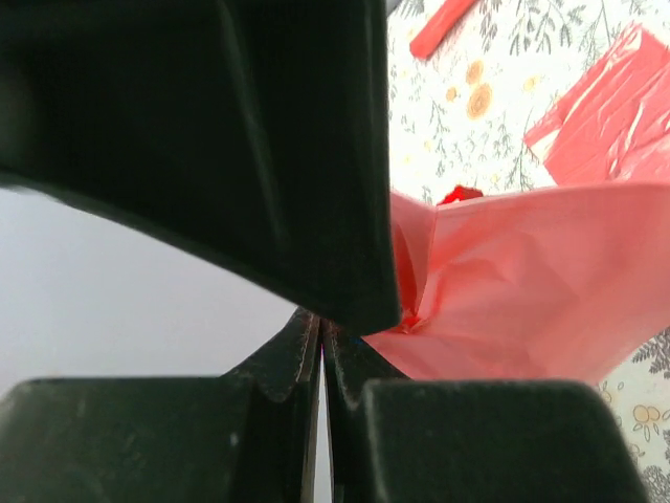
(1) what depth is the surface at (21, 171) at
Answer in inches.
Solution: 2.5 inches
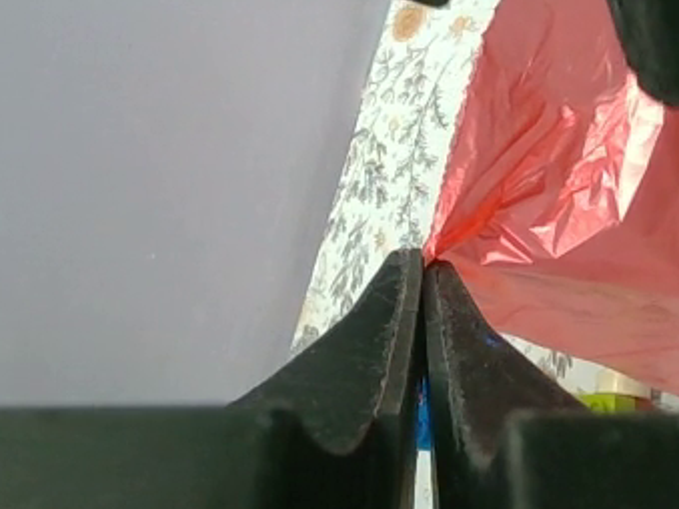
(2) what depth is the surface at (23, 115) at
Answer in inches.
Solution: 21.2 inches
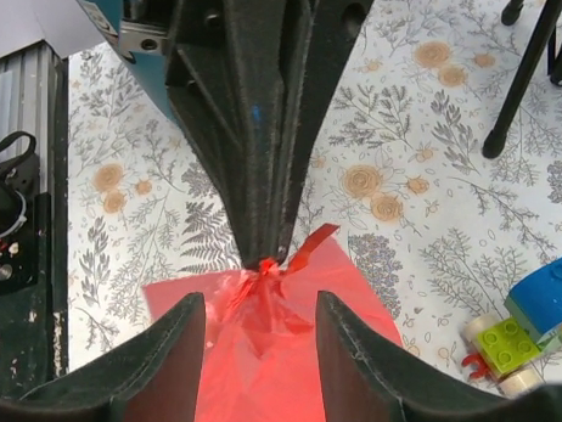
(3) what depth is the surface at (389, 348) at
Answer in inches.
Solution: 3.9 inches
